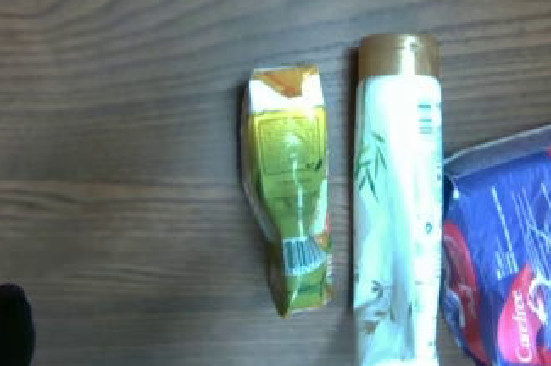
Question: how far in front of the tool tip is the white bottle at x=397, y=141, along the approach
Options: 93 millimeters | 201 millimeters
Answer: 201 millimeters

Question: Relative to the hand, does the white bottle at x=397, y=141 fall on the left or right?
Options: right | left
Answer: right

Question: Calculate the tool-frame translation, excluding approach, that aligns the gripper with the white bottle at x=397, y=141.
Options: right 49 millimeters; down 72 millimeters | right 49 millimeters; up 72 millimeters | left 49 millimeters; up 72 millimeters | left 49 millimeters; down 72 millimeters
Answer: right 49 millimeters; down 72 millimeters

